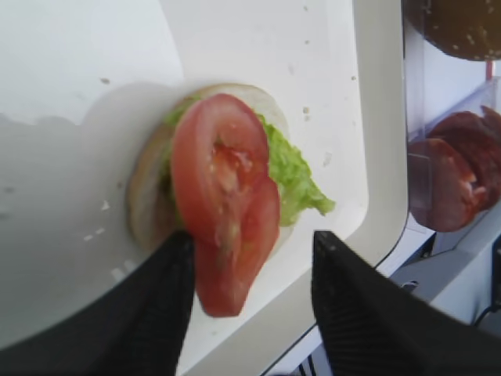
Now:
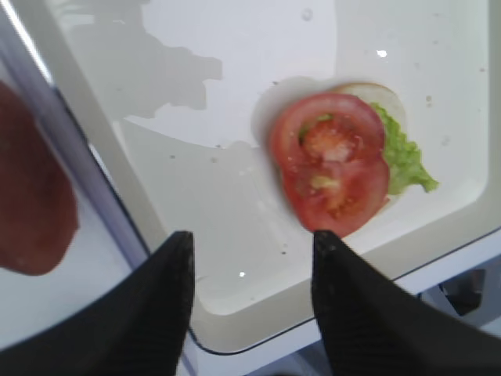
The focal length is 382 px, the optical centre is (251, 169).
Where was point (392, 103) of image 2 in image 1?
[270, 109]
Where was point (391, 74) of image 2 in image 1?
[261, 76]
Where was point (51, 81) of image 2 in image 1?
out of view
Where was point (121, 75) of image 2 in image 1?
out of view
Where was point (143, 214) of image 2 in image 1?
out of view
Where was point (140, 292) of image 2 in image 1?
on the gripper
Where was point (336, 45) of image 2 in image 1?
[189, 32]
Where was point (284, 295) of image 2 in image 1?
out of view
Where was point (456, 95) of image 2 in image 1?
[331, 105]
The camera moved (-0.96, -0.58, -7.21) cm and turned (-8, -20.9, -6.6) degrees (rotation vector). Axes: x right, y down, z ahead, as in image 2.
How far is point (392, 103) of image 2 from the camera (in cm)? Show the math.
In image 1: (270, 109)
Lens distortion: small
With the camera's turn undone = (270, 109) rotated by (8, 20.9, 6.6) degrees = (434, 55)
Disparity in y = 55 - 103 = -48 px
Pixels from centre = 55 - 169 = -114 px
Depth = (focal length × move down - pixels from centre × move ahead) / disparity = (382 × (-0.58) - (-114) × (-7.21)) / (-48) = (-221.56 - 821.94) / (-48) = -1043.5 / (-48) = 21.7 cm
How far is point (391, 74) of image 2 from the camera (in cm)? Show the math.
In image 1: (261, 76)
Lens distortion: small
With the camera's turn undone = (261, 76) rotated by (8, 20.9, 6.6) degrees = (429, 16)
Disparity in y = 16 - 74 = -58 px
Pixels from centre = 16 - 169 = -153 px
Depth = (focal length × move down - pixels from centre × move ahead) / disparity = (382 × (-0.58) - (-153) × (-7.21)) / (-58) = (-221.56 - 1103.13) / (-58) = -1324.69 / (-58) = 22.8 cm
